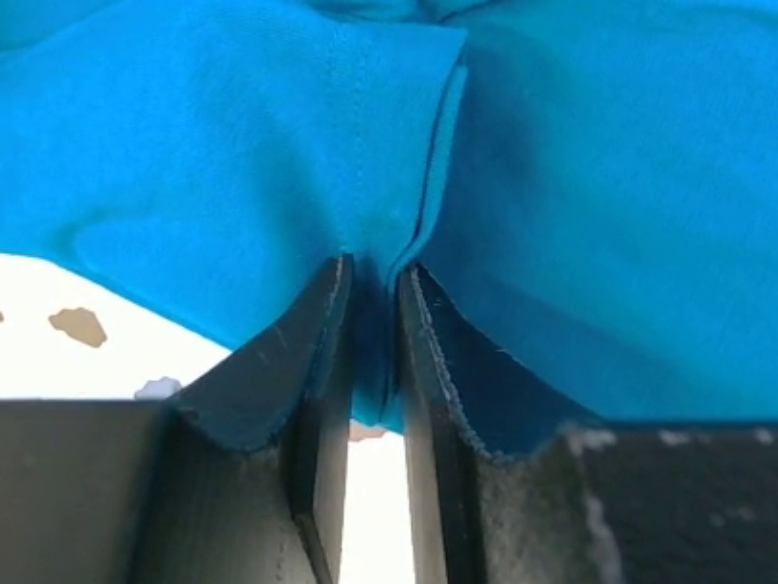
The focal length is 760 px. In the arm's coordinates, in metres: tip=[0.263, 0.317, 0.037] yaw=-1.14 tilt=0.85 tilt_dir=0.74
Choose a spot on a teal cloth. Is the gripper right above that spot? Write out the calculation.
Teal cloth: pixel (577, 12)
Where the gripper would land: (373, 279)
Gap right in the image ≈ 0.037 m
Gap up in the image ≈ 0.052 m
Image right, in the arm's axes = (cos(yaw), sin(yaw)) = (cos(-1.14), sin(-1.14)) = (0.418, -0.909)
Image up, in the arm's axes = (-sin(yaw), cos(yaw)) = (0.909, 0.418)
Move = gap right × image right + gap up × image up = 0.037 × (0.418, -0.909) + 0.052 × (0.909, 0.418) = (0.063, -0.012) m
Goal = tip + move = (0.263, 0.317) + (0.063, -0.012) = (0.326, 0.305) m
Length of the move = √(0.063² + (-0.012)²) = 0.064 m
Lined up (within 0.02 m)? 0.064 ≥ 0.02, so no
